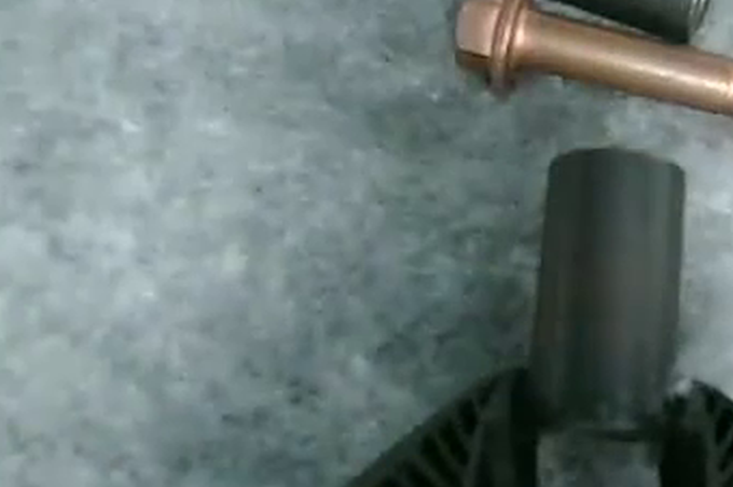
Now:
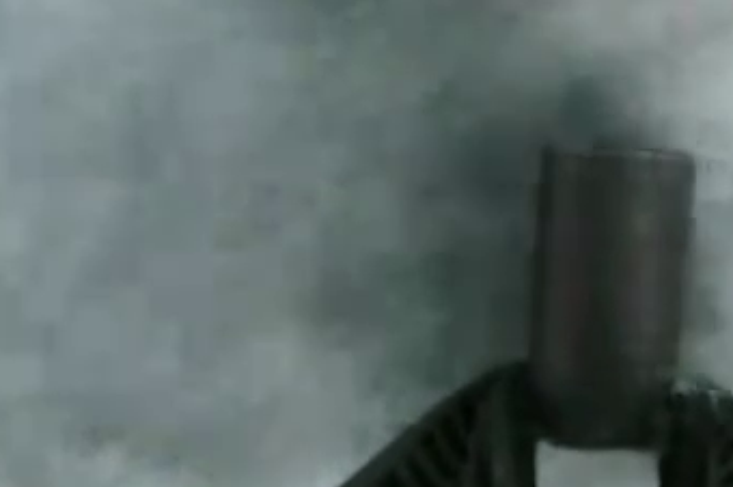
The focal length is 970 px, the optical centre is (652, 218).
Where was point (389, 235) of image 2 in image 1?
[443, 316]
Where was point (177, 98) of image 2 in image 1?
[292, 206]
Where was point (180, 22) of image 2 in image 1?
[303, 154]
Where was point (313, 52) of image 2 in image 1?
[402, 179]
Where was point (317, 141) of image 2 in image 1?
[396, 242]
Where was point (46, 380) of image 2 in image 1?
[136, 423]
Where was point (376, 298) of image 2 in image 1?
[427, 366]
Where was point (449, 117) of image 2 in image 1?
[501, 229]
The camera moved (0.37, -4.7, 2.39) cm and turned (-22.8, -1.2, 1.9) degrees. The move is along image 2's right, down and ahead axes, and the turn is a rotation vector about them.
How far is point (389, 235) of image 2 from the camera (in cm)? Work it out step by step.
In image 1: (443, 316)
Lens distortion: small
With the camera's turn undone = (443, 316) rotated by (22.8, 1.2, -1.9) degrees = (454, -72)
Parallax in y = -72 - 235 = -307 px
Pixels from centre = -72 - 218 = -290 px
Depth = (focal length × move down - pixels from centre × move ahead) / parallax = (970 × (-4.7) - (-290) × 2.39) / (-307) = (-4559 - (-693.1)) / (-307) = -3865.9 / (-307) = 12.6 cm
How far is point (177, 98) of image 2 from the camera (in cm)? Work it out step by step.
In image 1: (292, 206)
Lens distortion: small
With the camera's turn undone = (292, 206) rotated by (22.8, 1.2, -1.9) degrees = (278, -189)
Parallax in y = -189 - 98 = -287 px
Pixels from centre = -189 - 218 = -407 px
Depth = (focal length × move down - pixels from centre × move ahead) / parallax = (970 × (-4.7) - (-407) × 2.39) / (-287) = (-4559 - (-972.73)) / (-287) = -3586.27 / (-287) = 12.5 cm
